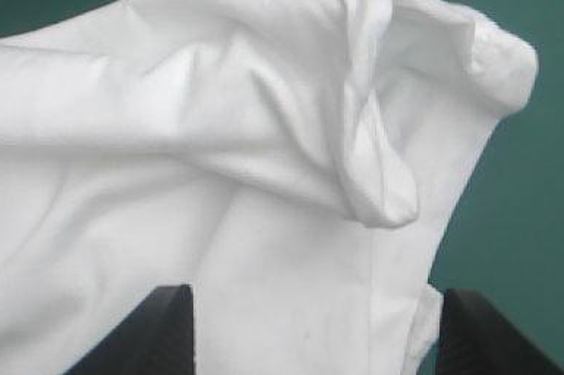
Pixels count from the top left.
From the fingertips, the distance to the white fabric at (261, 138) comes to 0.104 m.
